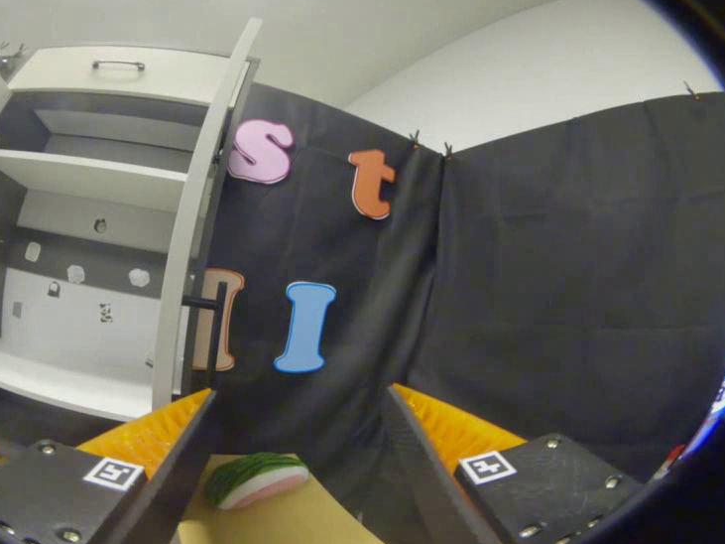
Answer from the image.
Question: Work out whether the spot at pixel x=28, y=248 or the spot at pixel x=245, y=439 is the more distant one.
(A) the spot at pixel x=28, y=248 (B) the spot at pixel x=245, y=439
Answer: B

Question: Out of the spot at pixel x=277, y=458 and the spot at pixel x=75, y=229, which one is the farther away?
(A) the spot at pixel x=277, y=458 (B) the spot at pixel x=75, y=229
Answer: A

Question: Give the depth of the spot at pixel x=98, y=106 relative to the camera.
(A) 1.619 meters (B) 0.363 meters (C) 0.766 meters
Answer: B

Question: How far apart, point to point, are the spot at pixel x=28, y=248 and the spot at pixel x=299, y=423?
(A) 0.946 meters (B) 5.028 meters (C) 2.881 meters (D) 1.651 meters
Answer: A

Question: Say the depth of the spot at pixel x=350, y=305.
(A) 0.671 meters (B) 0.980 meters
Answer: B

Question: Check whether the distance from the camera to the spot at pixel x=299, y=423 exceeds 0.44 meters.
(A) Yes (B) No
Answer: A

